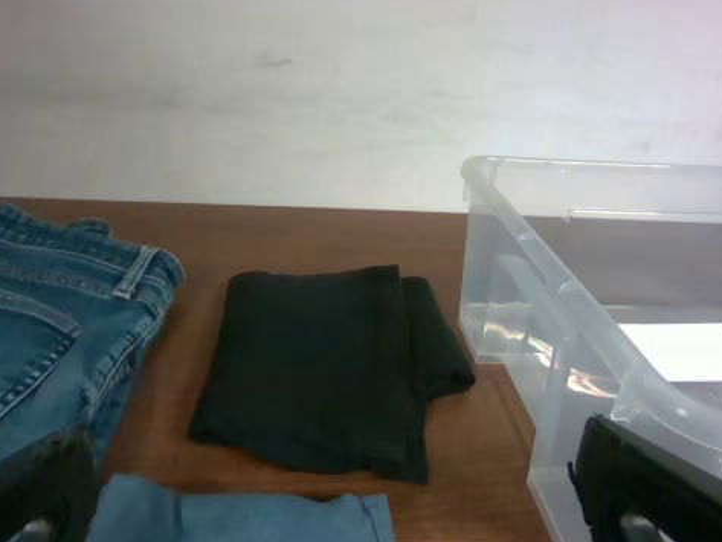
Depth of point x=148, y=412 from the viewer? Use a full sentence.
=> The estimated depth of point x=148, y=412 from the camera is 0.312 m.
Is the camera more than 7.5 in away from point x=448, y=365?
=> yep
